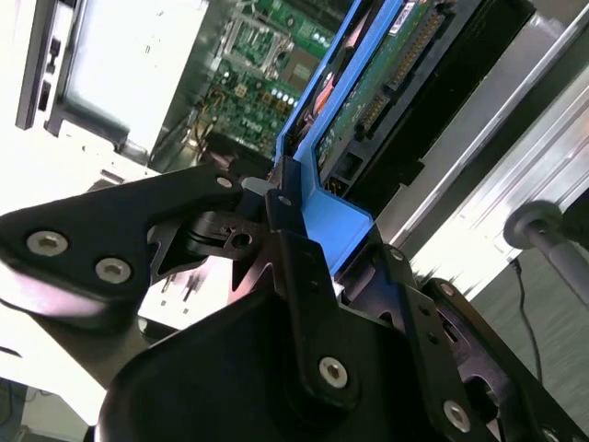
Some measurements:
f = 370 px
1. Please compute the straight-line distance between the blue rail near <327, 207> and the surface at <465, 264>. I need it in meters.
I'd say 0.523 m.
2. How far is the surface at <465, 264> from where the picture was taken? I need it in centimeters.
The camera is 57.3 cm from the surface at <465, 264>.
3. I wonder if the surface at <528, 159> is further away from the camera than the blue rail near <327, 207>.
Yes
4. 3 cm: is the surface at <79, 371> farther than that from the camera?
Yes
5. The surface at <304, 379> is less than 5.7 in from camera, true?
Yes
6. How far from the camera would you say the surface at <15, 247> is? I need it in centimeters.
I'd estimate 6.1 cm.
